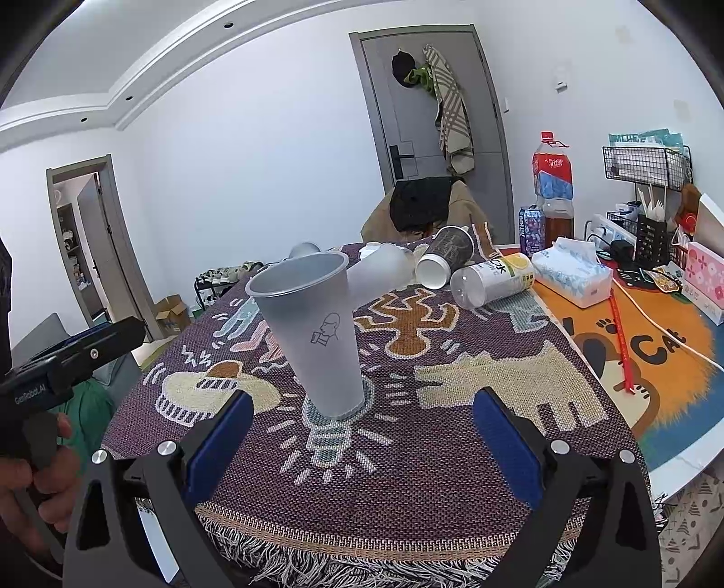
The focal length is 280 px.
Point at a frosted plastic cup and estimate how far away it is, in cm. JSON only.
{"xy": [300, 295], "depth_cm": 18.6}
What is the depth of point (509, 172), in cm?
155.0
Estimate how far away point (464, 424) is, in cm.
22.5
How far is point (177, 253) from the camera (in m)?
2.125
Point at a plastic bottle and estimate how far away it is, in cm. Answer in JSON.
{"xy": [498, 278], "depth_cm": 36.5}
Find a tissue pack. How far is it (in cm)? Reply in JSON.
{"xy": [569, 268], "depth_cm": 34.9}
